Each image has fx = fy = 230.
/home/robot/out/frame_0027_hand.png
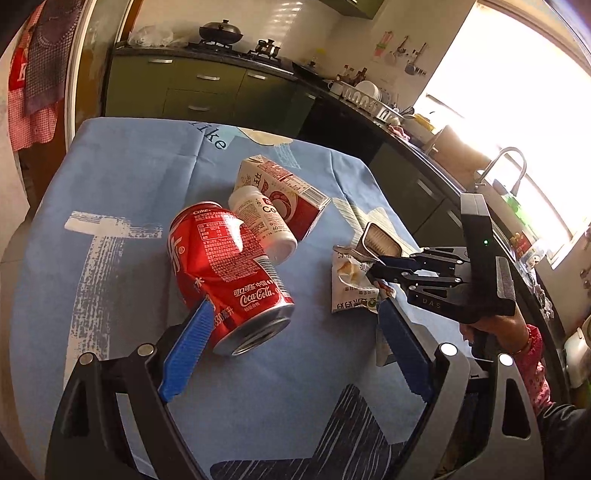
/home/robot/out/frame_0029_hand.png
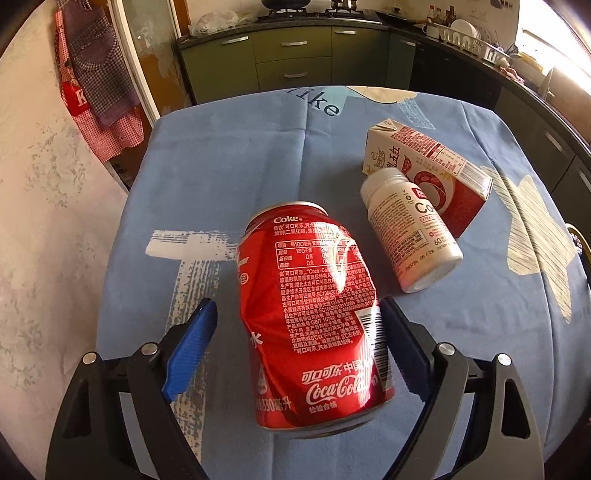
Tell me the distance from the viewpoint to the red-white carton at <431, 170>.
about 6.0 inches

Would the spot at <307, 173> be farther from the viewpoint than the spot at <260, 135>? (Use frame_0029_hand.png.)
no

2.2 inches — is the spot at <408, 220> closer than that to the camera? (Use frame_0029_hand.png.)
no

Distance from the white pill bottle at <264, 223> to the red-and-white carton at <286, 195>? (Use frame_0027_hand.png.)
about 2.6 inches

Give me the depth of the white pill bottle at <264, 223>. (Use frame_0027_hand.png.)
about 8.3 inches

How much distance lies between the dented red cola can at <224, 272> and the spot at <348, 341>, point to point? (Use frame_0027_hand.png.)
about 5.6 inches

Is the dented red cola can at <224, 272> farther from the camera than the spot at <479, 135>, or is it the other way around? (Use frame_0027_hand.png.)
the spot at <479, 135>

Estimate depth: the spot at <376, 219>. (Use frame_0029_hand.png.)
about 5.9 inches

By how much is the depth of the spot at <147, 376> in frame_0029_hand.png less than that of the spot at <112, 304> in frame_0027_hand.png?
3.3 inches

